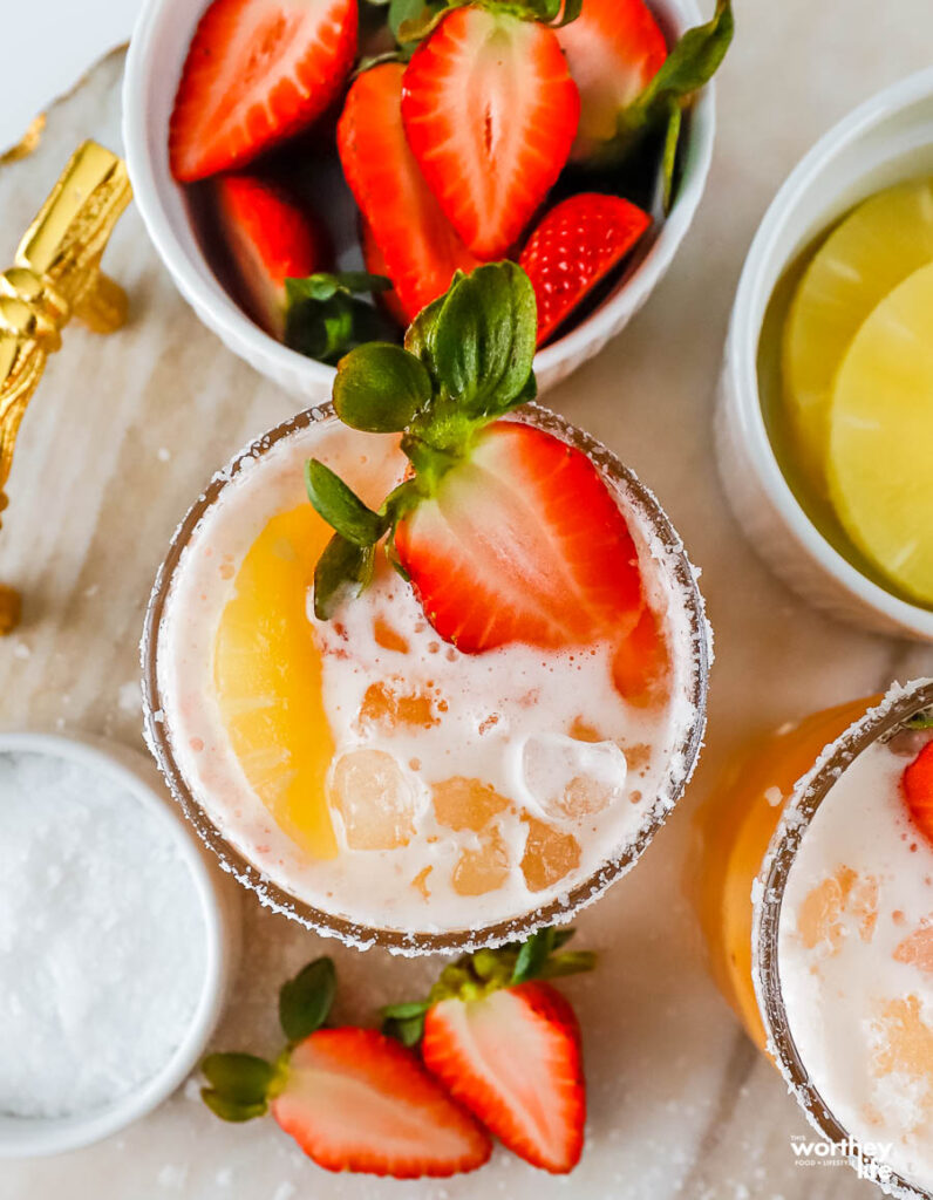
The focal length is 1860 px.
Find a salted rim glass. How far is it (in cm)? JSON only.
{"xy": [482, 933], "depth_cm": 27.5}
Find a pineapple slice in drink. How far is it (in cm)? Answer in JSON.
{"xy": [279, 680], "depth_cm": 26.6}
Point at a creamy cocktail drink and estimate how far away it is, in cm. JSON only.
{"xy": [433, 668], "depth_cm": 27.4}
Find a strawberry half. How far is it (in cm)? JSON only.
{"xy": [479, 485], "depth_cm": 25.7}
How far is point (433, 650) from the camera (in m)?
0.274
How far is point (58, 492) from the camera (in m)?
0.336
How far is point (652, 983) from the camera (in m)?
0.335
